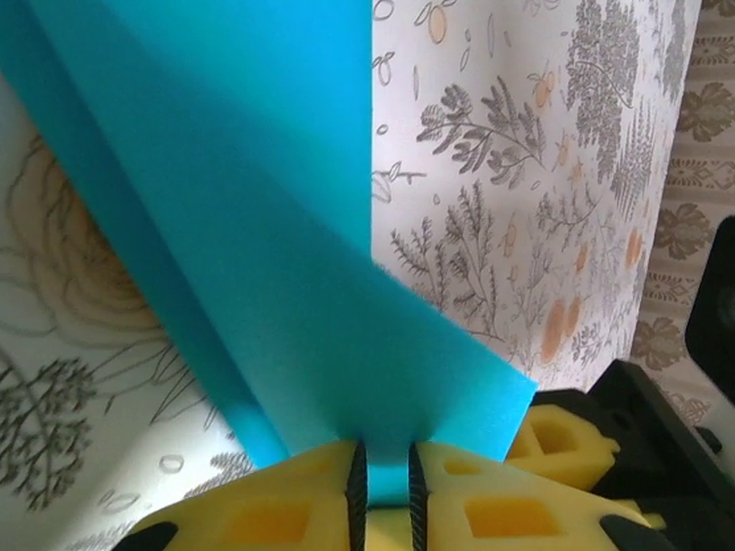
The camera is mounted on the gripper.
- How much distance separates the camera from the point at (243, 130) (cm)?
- roughly 9.0 cm
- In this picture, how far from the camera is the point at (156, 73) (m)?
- roughly 0.073 m
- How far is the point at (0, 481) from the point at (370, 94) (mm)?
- roughly 100 mm
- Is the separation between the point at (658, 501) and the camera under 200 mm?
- yes
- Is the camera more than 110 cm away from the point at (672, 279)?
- no
